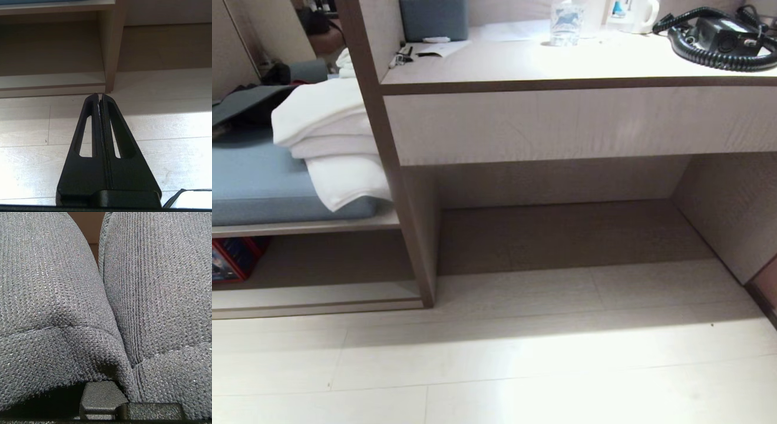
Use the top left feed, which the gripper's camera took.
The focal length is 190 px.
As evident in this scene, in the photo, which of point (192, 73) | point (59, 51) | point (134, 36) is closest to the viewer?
point (59, 51)

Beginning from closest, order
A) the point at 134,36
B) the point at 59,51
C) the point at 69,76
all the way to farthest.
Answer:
the point at 69,76 < the point at 59,51 < the point at 134,36

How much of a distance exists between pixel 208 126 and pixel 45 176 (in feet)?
2.308

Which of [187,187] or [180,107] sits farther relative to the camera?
[180,107]

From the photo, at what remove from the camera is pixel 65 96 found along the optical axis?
0.898 m

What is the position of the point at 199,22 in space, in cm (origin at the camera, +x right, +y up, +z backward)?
(58.0, 52.2, -128.3)

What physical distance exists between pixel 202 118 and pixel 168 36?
0.569 meters

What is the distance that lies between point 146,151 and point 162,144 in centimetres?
7.7

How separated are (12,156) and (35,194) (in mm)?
178

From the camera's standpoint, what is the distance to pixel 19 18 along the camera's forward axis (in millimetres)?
1032

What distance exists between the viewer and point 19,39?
99.3cm

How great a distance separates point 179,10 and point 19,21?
0.950 meters

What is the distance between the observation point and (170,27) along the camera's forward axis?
125.6 cm

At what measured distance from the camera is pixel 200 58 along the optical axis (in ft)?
3.628

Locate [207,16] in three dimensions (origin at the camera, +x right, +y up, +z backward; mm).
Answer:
(616, 547, -1259)

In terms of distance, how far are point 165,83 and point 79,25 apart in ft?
1.894

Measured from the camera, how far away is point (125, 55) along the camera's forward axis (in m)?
1.084

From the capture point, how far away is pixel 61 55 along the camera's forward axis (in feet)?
3.098

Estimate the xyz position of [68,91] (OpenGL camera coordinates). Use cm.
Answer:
(-17.4, 6.7, -88.0)

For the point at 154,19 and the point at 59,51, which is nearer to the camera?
the point at 59,51

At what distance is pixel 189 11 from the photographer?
47.71 inches

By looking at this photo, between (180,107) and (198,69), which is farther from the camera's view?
(198,69)

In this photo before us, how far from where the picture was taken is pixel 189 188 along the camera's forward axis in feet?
2.316
